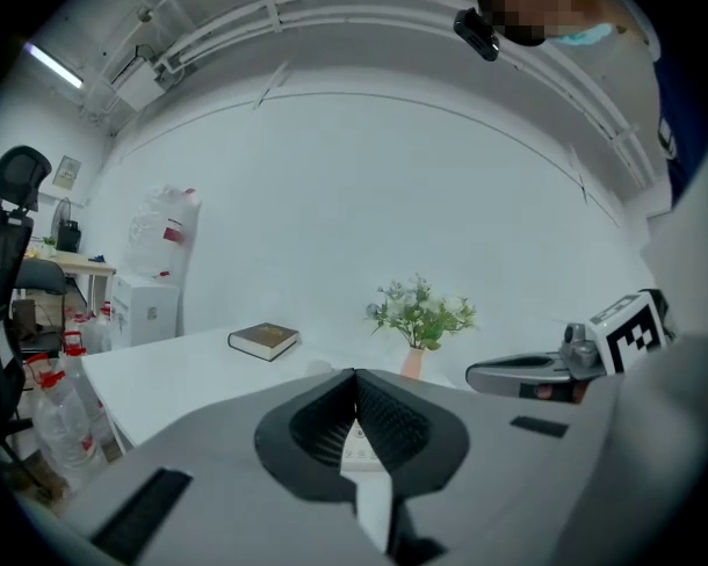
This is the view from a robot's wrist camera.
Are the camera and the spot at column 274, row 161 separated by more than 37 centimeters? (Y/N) Y
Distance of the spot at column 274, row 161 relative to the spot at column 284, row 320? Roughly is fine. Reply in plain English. Roughly 78 centimeters.
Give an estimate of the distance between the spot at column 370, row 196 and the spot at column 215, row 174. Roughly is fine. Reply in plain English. About 92 centimeters apart.
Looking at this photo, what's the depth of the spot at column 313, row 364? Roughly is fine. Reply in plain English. It's roughly 35 centimeters from the lens.
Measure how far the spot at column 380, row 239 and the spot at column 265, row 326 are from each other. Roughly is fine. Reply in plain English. approx 57 centimeters
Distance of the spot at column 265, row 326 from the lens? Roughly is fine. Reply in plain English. Around 64 centimeters.
